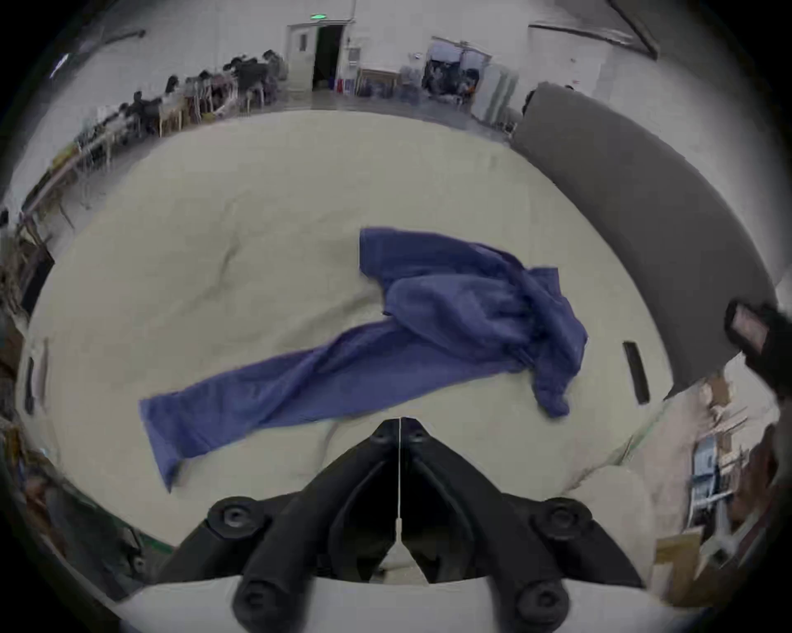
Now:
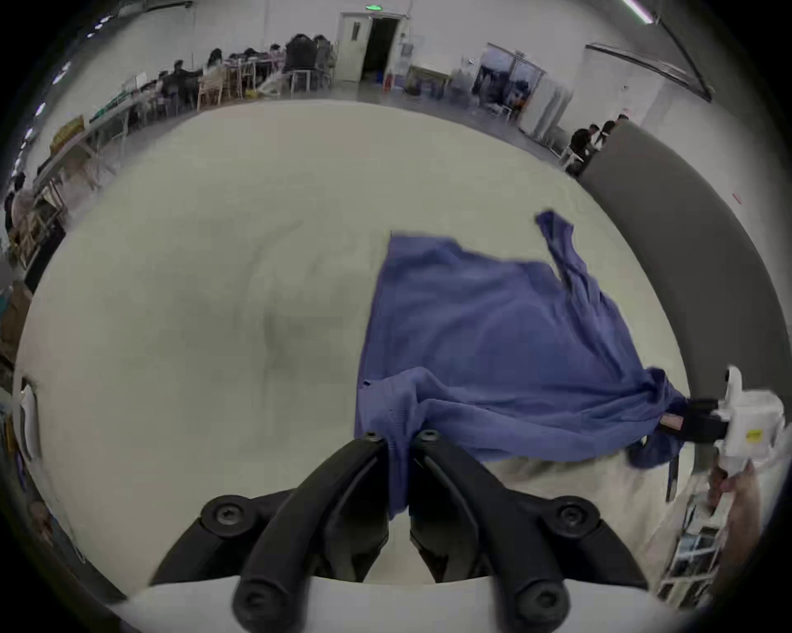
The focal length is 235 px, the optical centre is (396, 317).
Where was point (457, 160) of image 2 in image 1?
[376, 137]
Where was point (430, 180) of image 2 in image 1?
[347, 152]
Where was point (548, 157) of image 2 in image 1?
[502, 138]
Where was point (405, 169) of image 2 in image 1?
[330, 148]
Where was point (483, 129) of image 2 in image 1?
[435, 118]
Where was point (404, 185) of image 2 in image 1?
[327, 157]
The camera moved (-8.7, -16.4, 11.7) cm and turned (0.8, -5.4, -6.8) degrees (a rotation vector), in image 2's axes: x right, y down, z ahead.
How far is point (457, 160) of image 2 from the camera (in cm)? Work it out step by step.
Match in image 1: (376, 137)
Lens distortion: too large to triangulate
Depth ~ 47.0 cm
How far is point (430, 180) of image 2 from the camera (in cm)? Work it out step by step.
Match in image 1: (347, 152)
Lens distortion: too large to triangulate
Depth ~ 37.9 cm
